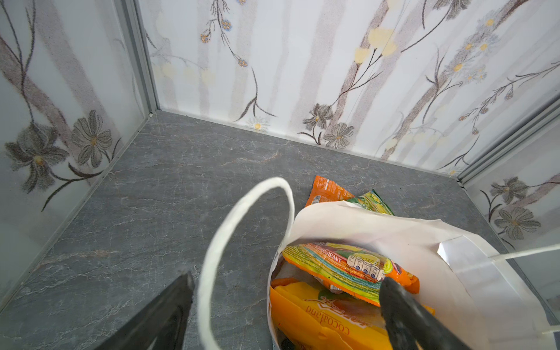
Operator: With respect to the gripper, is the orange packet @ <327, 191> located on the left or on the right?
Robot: To grasp the orange packet @ <327, 191>, the jaws have to slide right.
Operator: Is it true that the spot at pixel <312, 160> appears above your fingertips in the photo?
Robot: Yes.
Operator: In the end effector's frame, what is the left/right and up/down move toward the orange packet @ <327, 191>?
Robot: The alignment correction needed for the orange packet @ <327, 191> in the gripper's frame is 0.113 meters right and 0.179 meters down.
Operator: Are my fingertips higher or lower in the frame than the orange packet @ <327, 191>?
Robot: The fingertips are lower in the frame.
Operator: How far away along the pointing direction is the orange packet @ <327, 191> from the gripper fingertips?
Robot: The orange packet @ <327, 191> lies ahead of the gripper tips, along the gripper axis, by 0.370 meters.
